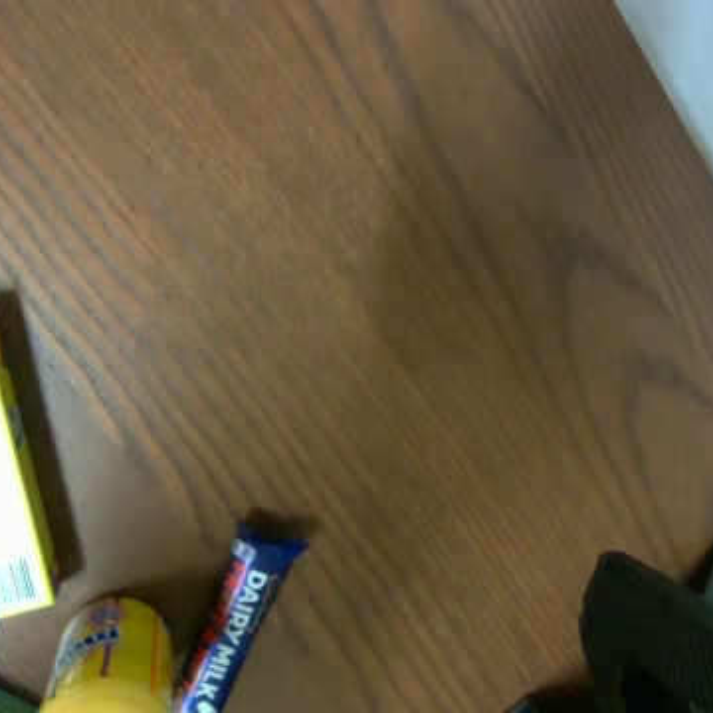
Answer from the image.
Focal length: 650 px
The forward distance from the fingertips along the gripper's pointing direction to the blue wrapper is 7.0 in.
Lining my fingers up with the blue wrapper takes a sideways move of 0.4 in to the left.
